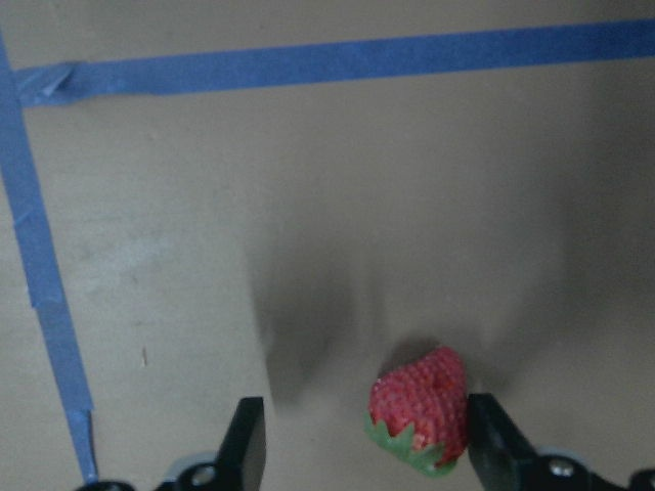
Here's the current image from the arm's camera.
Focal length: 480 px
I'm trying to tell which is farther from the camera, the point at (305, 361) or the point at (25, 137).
The point at (305, 361)

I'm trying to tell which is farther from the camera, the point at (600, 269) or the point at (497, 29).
The point at (600, 269)

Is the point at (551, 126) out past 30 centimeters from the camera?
No

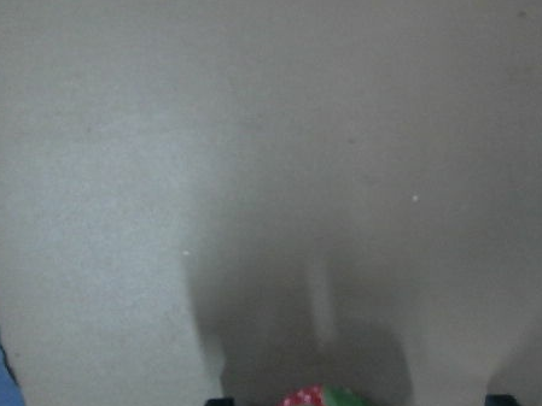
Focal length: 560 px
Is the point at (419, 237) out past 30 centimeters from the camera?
No

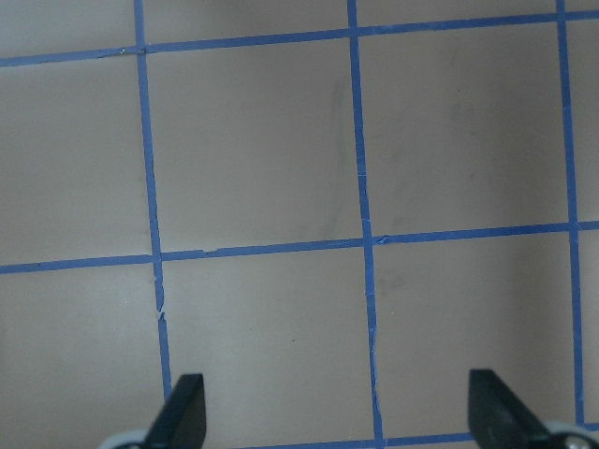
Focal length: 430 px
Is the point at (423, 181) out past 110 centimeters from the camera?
No

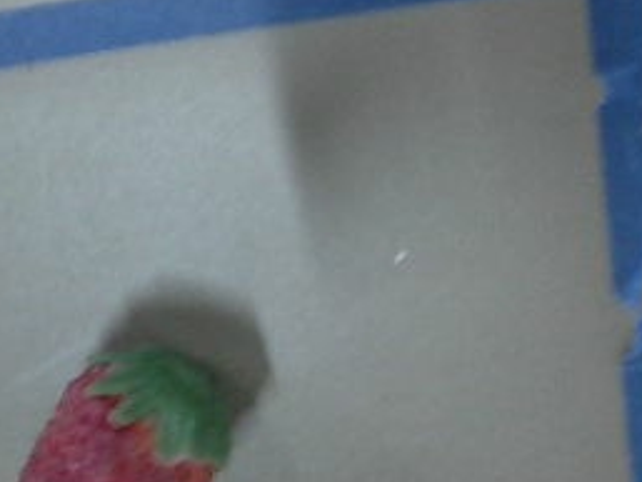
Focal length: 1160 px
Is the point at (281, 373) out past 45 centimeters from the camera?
No

